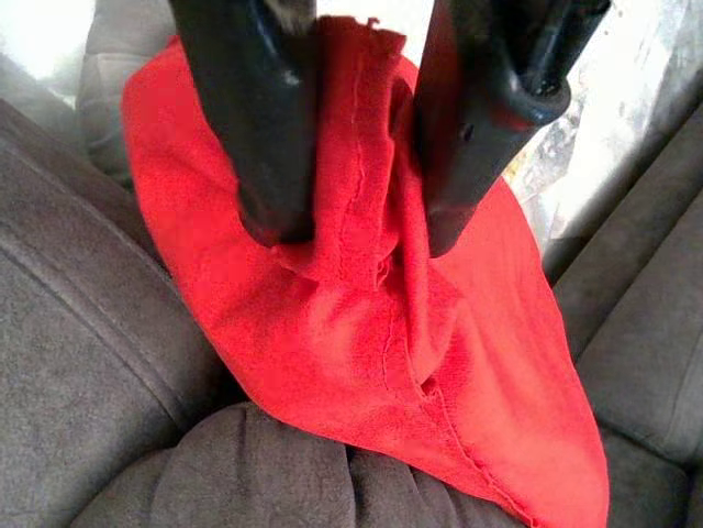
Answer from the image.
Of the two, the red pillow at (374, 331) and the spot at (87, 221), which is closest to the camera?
The red pillow at (374, 331)
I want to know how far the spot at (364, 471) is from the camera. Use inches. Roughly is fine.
6in
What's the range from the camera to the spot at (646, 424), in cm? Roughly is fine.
69cm
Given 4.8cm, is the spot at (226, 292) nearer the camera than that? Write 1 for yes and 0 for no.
0
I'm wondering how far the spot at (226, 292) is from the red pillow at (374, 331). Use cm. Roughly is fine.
5cm
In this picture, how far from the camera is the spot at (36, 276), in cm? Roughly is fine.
15cm
